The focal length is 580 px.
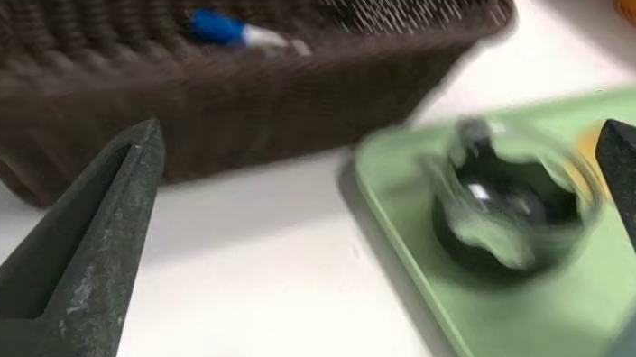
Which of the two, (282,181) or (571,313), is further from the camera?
(282,181)

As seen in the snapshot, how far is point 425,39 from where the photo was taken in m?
0.271

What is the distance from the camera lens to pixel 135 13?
39.0cm

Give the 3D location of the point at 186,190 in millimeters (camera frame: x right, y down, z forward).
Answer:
(-72, 6, 319)

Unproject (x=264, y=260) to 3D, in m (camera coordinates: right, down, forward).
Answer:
(-0.026, 0.040, 0.291)

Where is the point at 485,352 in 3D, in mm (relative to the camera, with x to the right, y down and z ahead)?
(75, 78, 263)

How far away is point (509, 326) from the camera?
10.74 inches

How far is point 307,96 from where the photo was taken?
0.289m

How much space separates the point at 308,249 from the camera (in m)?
0.298

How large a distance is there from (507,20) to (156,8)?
233 mm

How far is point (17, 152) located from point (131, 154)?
0.175 metres

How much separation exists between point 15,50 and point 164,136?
162 mm

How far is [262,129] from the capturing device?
30.4 centimetres

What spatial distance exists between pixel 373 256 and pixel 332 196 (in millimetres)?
45

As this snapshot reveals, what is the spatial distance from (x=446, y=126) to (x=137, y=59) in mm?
208

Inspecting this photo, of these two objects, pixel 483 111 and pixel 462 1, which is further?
pixel 483 111

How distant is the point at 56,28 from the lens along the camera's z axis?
1.232 ft

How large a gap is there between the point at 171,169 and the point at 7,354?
243mm

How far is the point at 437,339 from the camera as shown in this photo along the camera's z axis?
26.8cm

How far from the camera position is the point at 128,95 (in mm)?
228

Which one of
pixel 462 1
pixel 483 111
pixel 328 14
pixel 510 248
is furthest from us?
pixel 328 14

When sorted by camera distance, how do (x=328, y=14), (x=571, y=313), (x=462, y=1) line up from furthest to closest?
(x=328, y=14), (x=462, y=1), (x=571, y=313)
